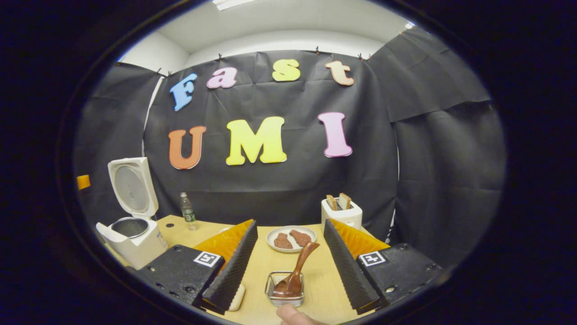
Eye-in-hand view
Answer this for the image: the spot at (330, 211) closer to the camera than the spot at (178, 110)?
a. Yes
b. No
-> a. Yes
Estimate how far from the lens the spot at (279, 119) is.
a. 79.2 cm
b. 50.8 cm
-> a. 79.2 cm
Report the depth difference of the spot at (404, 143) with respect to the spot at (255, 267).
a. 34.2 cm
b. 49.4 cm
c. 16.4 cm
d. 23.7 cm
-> a. 34.2 cm
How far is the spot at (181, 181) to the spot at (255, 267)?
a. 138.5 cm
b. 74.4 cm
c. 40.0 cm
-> b. 74.4 cm
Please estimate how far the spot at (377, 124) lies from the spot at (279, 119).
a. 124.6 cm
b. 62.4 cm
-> b. 62.4 cm
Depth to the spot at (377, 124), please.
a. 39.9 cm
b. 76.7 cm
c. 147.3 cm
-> b. 76.7 cm
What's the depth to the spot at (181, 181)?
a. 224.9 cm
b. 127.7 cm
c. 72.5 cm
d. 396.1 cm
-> c. 72.5 cm
